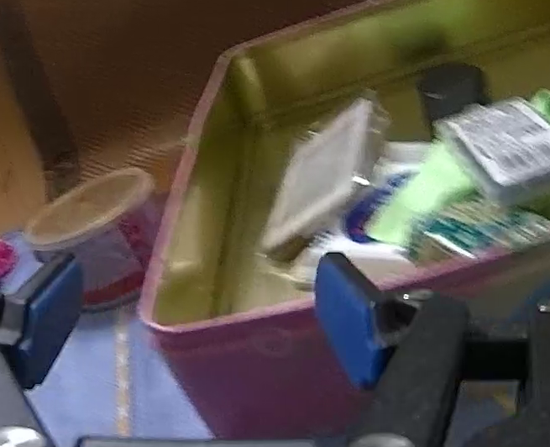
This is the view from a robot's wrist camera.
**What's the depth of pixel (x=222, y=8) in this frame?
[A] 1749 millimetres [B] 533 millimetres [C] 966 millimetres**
[B]

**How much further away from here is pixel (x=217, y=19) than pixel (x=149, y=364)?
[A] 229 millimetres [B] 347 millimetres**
[A]

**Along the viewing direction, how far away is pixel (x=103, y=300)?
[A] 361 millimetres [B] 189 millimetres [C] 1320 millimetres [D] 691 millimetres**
[A]

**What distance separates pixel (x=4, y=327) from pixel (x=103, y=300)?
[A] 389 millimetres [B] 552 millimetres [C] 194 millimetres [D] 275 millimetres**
[D]

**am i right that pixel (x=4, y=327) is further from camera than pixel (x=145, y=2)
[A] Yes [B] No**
[B]

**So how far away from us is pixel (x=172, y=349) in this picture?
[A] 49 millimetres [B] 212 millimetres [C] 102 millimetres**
[B]

